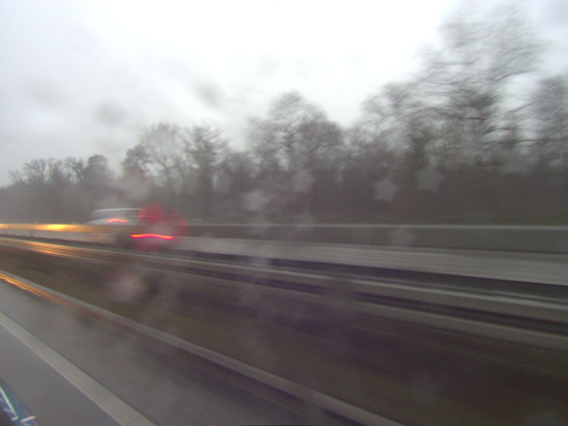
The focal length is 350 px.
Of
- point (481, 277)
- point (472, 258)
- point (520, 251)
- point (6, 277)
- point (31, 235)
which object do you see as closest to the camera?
point (520, 251)

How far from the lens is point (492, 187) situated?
29277mm

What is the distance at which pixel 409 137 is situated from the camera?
3798 cm

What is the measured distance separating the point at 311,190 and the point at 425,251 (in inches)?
1381

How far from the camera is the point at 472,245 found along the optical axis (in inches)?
114

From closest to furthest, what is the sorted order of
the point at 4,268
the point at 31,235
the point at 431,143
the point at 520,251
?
the point at 520,251
the point at 4,268
the point at 31,235
the point at 431,143

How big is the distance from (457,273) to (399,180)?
28.5m

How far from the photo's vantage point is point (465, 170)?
28.1 m

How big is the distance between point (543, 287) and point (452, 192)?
115 feet

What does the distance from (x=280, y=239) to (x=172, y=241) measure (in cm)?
254

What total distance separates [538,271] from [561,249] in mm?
560

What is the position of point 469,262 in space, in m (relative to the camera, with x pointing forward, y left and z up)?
(3.06, -1.60, -0.41)

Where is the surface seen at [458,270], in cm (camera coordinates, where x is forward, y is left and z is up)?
(348, -170, -55)

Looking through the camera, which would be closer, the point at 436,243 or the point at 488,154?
the point at 436,243

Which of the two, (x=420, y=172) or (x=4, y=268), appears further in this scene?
(x=420, y=172)

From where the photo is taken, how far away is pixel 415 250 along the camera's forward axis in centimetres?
327

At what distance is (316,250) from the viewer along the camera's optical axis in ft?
12.9

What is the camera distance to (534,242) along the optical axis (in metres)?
2.66

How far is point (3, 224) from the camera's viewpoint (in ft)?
45.3

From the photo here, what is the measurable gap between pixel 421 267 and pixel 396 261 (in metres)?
0.37

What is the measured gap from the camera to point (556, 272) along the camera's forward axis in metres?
2.79

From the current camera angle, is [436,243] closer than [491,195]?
Yes

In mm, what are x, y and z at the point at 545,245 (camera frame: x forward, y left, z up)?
(2609, -1908, -231)
